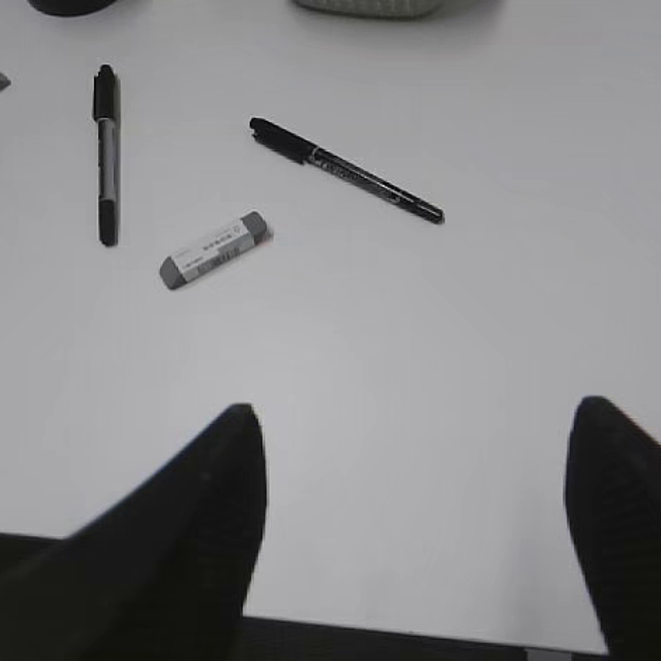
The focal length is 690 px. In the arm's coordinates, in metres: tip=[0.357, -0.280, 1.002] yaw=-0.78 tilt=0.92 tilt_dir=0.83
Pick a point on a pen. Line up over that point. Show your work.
Pen: at (345, 171)
Going straight down, the gripper lands at: (434, 595)
Error right in the picture ≈ -0.048 m
Error up in the picture ≈ 0.239 m
Picture right, in the arm's axes = (cos(yaw), sin(yaw)) = (cos(-0.78), sin(-0.78)) = (0.711, -0.703)
Picture up, in the arm's axes = (-sin(yaw), cos(yaw)) = (0.703, 0.711)
Move = error right × picture right + error up × picture up = -0.048 × (0.711, -0.703) + 0.239 × (0.703, 0.711) = (0.134, 0.204) m
New position = tip + move = (0.357, -0.280) + (0.134, 0.204) = (0.491, -0.076) m
Distance to move = √(0.134² + 0.204²) = 0.244 m
Already lined up (within 0.02 m)? 0.244 ≥ 0.02, so no
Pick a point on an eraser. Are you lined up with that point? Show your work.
Eraser: at (215, 251)
Going straight down, the gripper lands at: (434, 595)
Error right in the picture ≈ -0.119 m
Error up in the picture ≈ 0.180 m
Picture right, in the arm's axes = (cos(yaw), sin(yaw)) = (cos(-0.78), sin(-0.78)) = (0.711, -0.703)
Picture up, in the arm's axes = (-sin(yaw), cos(yaw)) = (0.703, 0.711)
Move = error right × picture right + error up × picture up = -0.119 × (0.711, -0.703) + 0.180 × (0.703, 0.711) = (0.042, 0.212) m
New position = tip + move = (0.357, -0.280) + (0.042, 0.212) = (0.399, -0.068) m
Distance to move = √(0.042² + 0.212²) = 0.216 m
Lined up (within 0.02 m)? 0.216 ≥ 0.02, so no
